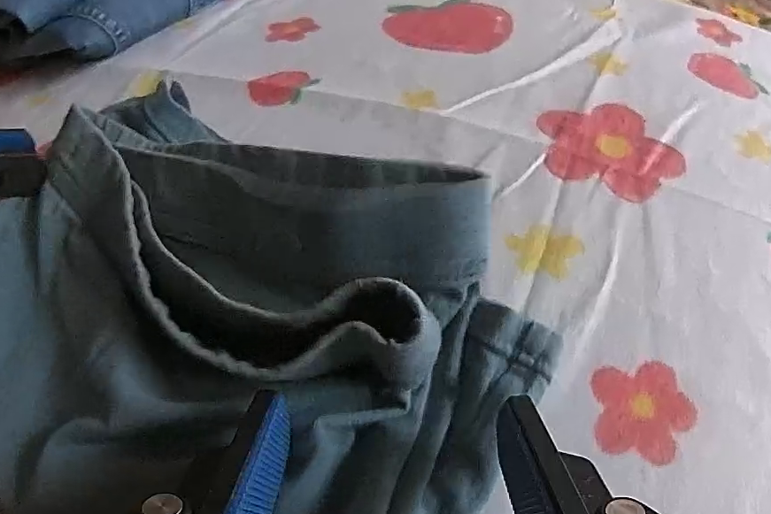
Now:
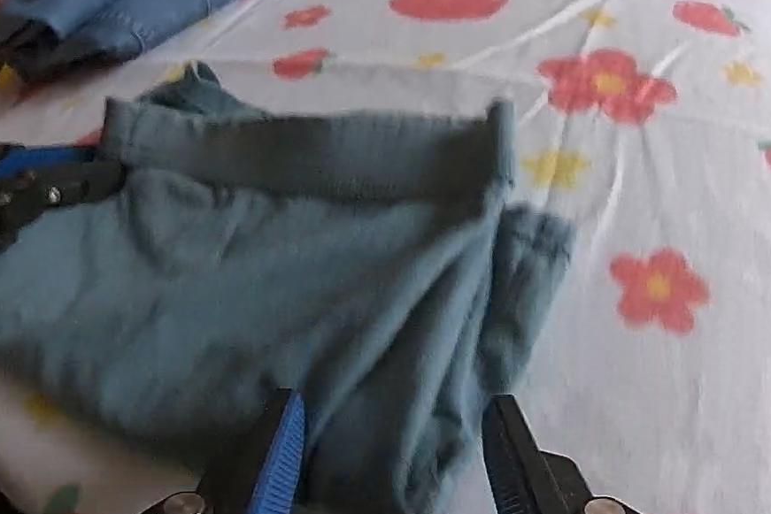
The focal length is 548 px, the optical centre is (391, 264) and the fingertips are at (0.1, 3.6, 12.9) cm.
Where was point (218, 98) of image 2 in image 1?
[184, 123]
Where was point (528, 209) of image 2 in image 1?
[509, 312]
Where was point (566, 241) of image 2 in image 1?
[548, 360]
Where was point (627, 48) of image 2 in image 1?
[636, 104]
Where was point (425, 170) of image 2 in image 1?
[399, 241]
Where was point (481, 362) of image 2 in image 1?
[434, 498]
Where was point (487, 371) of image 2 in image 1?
[440, 509]
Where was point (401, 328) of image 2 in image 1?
[354, 438]
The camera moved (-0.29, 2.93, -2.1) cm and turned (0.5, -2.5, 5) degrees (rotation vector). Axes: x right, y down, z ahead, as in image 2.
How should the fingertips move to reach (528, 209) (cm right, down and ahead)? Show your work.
Same point in image 1: (509, 312)
Lens distortion: small
With the camera's turn undone = (509, 312) rotated by (-0.5, 2.5, -5) degrees = (538, 306)
Shift in y = 306 − 209 = 97 px
Pixels from centre = 306 − 264 = 42 px
Depth = (focal length × move down − pixels from centre × move ahead) ÷ shift = (548 × 2.93 − 42 × (-2.1)) ÷ 97 = (1605.64 − (-88.2)) ÷ 97 = 1693.84 ÷ 97 = 17.5 cm
Right of the camera = (x − centre x) × depth ÷ focal length = (528 − 391) × 17.5 ÷ 548 = 4.4 cm
Down from the camera = (y − centre y) × depth ÷ focal length = (209 − 264) × 17.5 ÷ 548 = -1.8 cm
Offset = (right, down, depth) − fingertips = (4.4, -1.8, 17.5) − (0.1, 3.6, 12.9) = (4.3, -5.4, 4.6) cm
Would closing now pinch that exact spot? no
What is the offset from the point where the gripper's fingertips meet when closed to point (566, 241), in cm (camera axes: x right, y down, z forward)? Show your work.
Same point in image 1: (548, 360)
Lens distortion: small
With the camera's turn undone = (548, 360) rotated by (-0.5, 2.5, -5) degrees = (583, 351)
Shift in y = 351 − 241 = 110 px
Pixels from centre = 351 − 264 = 87 px
Depth = (focal length × move down − pixels from centre × move ahead) ÷ shift = (548 × 2.93 − 87 × (-2.1)) ÷ 110 = (1605.64 − (-182.7)) ÷ 110 = 1788.34 ÷ 110 = 16.3 cm
Right of the camera ≈ 5.4 cm
Down from the camera ≈ -0.7 cm
Offset = (right, down, depth) − fingertips = (5.4, -0.7, 16.3) − (0.1, 3.6, 12.9) = (5.3, -4.3, 3.4) cm
Would closing now pinch that exact spot? no
